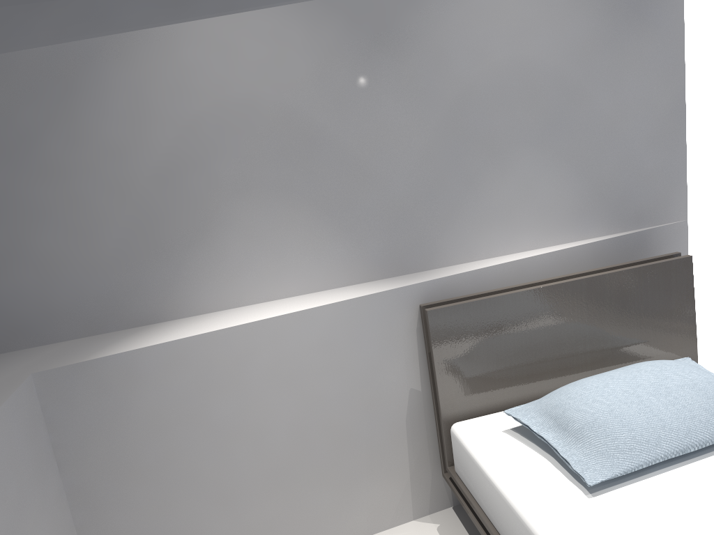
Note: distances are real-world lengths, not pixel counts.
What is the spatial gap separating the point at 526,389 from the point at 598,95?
1.12 meters

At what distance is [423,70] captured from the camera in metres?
2.14

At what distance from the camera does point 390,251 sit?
225 cm

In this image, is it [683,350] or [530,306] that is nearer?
[530,306]

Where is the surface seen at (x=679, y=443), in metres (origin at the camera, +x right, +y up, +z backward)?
(0.89, -0.49, -1.71)

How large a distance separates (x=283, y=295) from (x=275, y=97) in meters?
0.68

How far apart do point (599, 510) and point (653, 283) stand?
3.24 feet

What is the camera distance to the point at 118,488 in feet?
6.35

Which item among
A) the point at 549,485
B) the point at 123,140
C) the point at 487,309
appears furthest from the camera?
the point at 487,309

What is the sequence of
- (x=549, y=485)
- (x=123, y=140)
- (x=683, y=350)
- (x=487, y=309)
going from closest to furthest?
1. (x=549, y=485)
2. (x=123, y=140)
3. (x=487, y=309)
4. (x=683, y=350)

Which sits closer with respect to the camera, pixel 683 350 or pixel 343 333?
pixel 343 333

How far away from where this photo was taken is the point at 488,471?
184 cm

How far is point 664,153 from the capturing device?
94.6 inches

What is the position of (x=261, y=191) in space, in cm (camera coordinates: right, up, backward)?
(-33, 26, -210)

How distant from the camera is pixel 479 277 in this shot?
222 centimetres

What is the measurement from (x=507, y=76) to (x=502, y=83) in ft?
0.11

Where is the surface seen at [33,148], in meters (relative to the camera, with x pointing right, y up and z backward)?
(-1.01, 0.37, -1.93)

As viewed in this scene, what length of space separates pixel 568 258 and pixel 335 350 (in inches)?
37.7

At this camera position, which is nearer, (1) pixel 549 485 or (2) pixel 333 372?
(1) pixel 549 485

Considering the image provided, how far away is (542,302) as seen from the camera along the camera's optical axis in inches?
85.4

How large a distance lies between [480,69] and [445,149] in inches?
12.0

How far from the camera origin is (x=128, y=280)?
6.79ft

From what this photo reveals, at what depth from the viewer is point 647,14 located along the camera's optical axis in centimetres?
227
